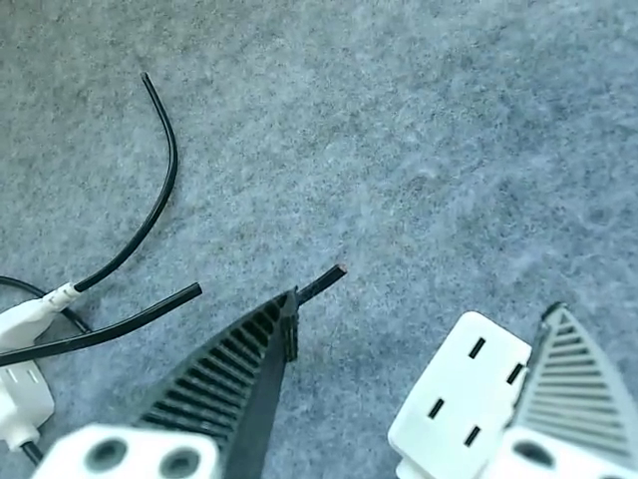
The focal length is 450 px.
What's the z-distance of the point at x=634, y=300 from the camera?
roughly 5.5in
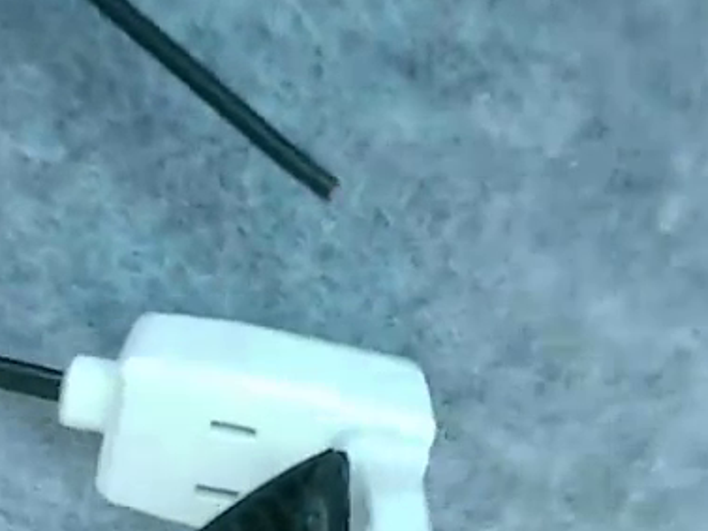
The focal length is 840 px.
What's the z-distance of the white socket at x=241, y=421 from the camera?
roughly 5.1in
